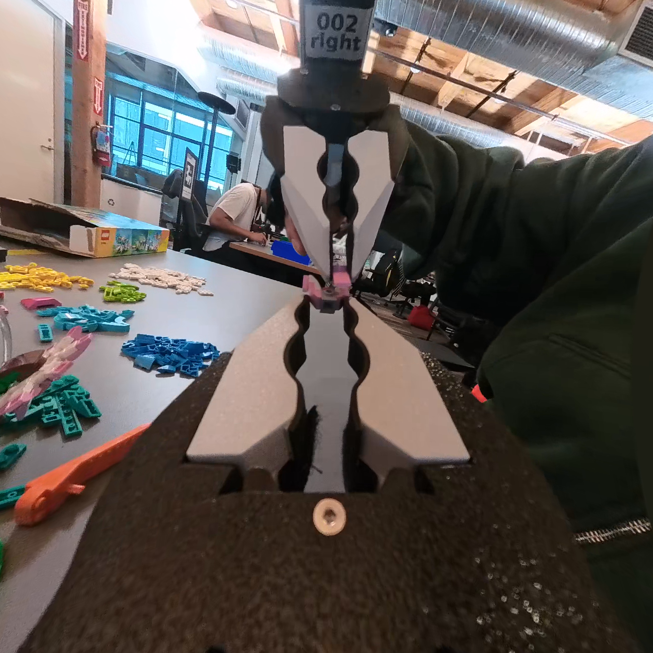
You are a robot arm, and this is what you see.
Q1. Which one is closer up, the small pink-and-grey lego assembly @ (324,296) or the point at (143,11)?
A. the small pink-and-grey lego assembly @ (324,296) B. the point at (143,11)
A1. A. the small pink-and-grey lego assembly @ (324,296)

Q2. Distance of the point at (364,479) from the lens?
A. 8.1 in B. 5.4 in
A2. A. 8.1 in

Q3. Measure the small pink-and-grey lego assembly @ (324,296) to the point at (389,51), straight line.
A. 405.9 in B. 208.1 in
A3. B. 208.1 in

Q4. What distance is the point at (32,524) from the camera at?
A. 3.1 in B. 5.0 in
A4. B. 5.0 in

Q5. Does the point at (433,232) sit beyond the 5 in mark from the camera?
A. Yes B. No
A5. A. Yes

